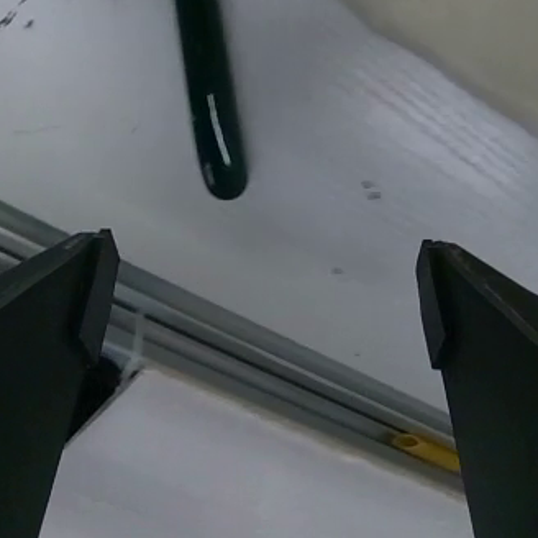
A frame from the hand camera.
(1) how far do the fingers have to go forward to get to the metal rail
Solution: The metal rail is 3.7 cm ahead.
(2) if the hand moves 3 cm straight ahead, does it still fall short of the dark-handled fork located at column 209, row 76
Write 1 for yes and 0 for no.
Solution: 1
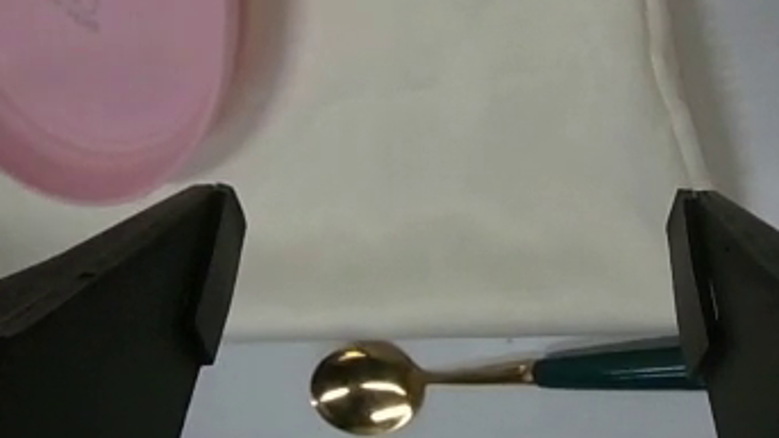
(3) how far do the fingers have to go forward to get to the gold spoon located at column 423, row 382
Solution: The gold spoon located at column 423, row 382 is 5.9 cm ahead.
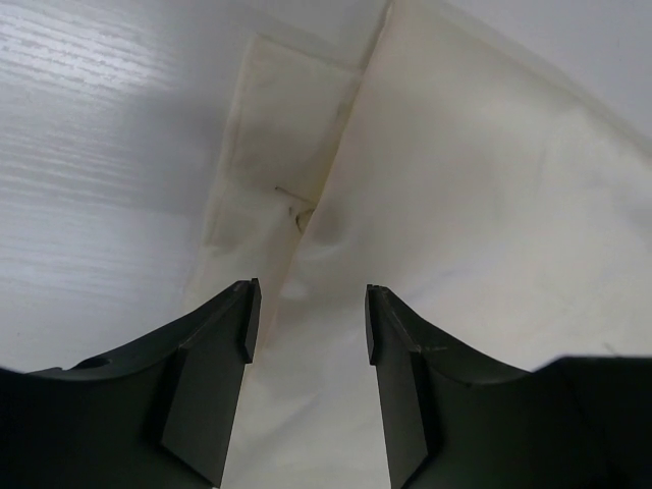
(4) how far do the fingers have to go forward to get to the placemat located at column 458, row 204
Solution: The placemat located at column 458, row 204 is 5.4 cm ahead.
